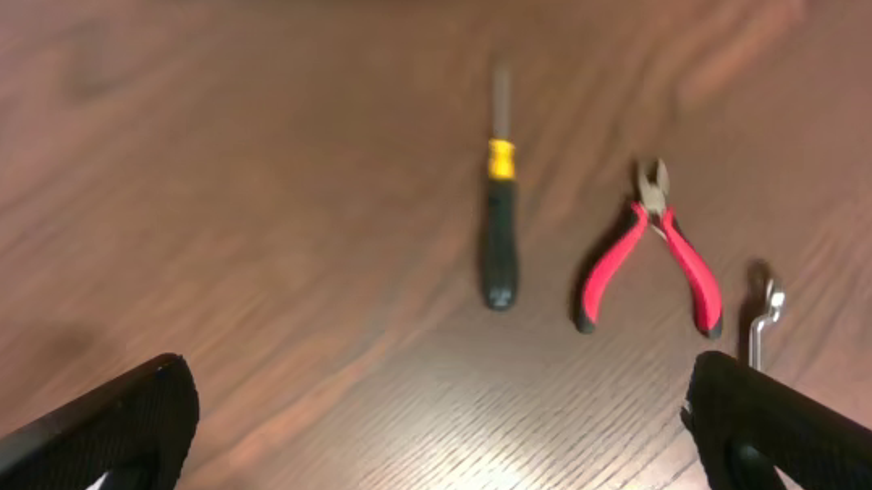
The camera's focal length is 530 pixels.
forward end effector travel left to the screwdriver at (497,232) (inches) = 7.9
the screwdriver at (497,232) horizontal side vs hand = right
